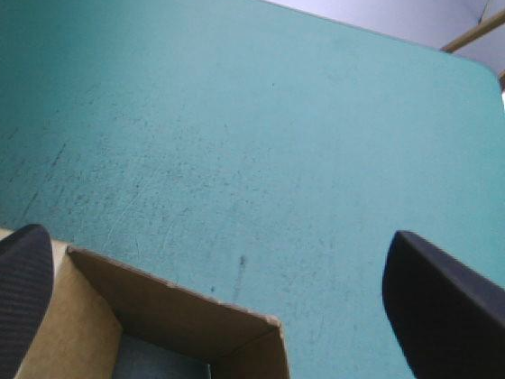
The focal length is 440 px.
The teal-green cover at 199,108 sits 36.7 cm from the gripper's fingertips.
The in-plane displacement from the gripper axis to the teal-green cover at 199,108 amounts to 1.9 cm to the left and 6.4 cm down.
